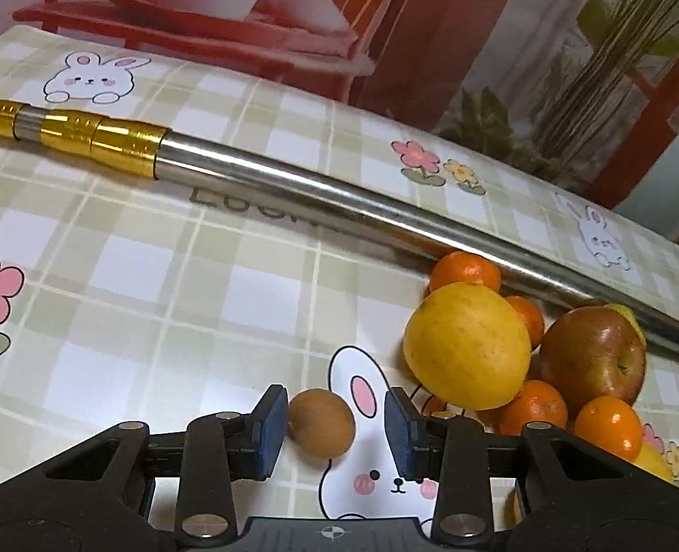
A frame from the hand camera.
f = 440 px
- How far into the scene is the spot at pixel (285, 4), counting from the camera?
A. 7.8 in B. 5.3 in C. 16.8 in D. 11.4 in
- C
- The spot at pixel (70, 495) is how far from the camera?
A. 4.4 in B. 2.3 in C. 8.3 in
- B
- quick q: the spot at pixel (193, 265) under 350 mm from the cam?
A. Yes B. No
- A
